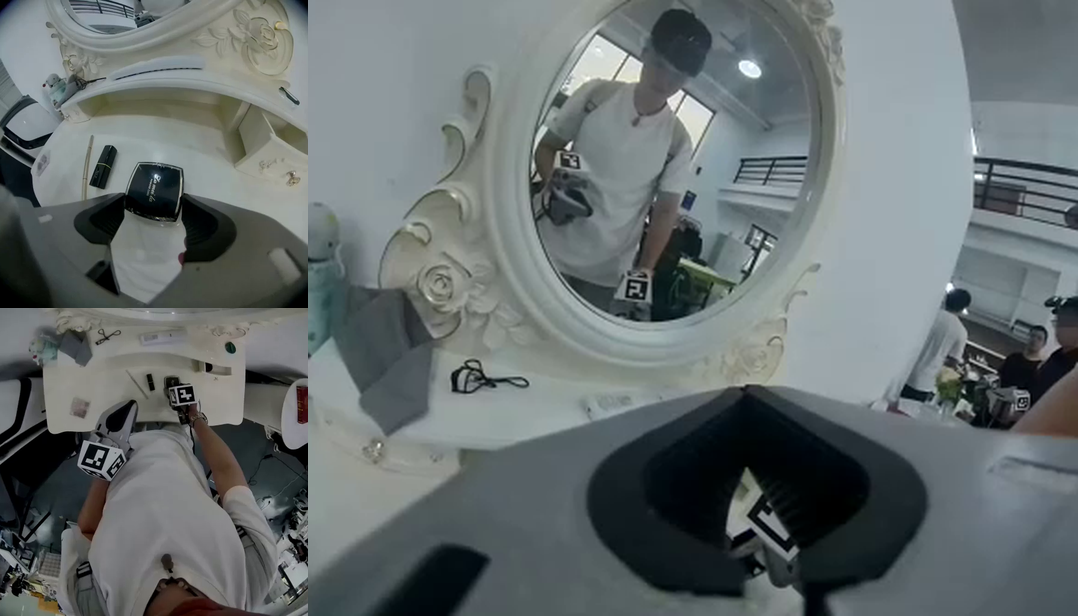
Could you estimate how far the spot at 753,177 is from the camera? Answer: 44.9 cm
ok so the spot at 649,182 and the spot at 885,252, which one is further away from the camera in this shot Answer: The spot at 885,252
Tell me if the spot at 863,30 is nearer to the camera than 80 cm. Answer: Yes
Compute the depth of the spot at 908,19 in camera coordinates. Answer: 35.9 cm
Let me know the depth of the spot at 913,96. Answer: 48.4 cm
